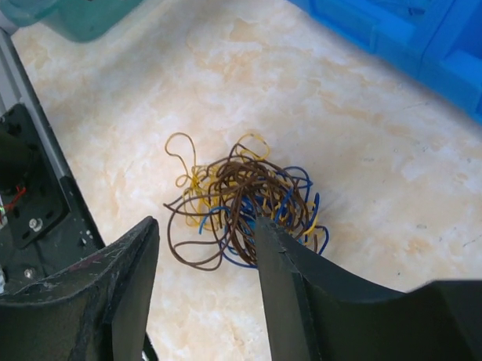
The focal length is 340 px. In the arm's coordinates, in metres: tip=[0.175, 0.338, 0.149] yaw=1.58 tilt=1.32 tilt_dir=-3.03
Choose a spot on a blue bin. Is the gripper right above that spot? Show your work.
Blue bin: pixel (460, 35)
Going straight down, the gripper lands at: (273, 269)
Offset right in the image ≈ 0.137 m
Offset up in the image ≈ 0.115 m
Image right, in the arm's axes = (cos(yaw), sin(yaw)) = (cos(1.58), sin(1.58)) = (-0.009, 1.000)
Image up, in the arm's axes = (-sin(yaw), cos(yaw)) = (-1.000, -0.009)
Move = offset right × image right + offset up × image up = 0.137 × (-0.009, 1.000) + 0.115 × (-1.000, -0.009) = (-0.116, 0.136) m
Goal = tip + move = (0.175, 0.338) + (-0.116, 0.136) = (0.059, 0.474) m
Distance to move = √((-0.116)² + 0.136²) = 0.179 m
Lined up (within 0.02 m)? 0.179 ≥ 0.02, so no
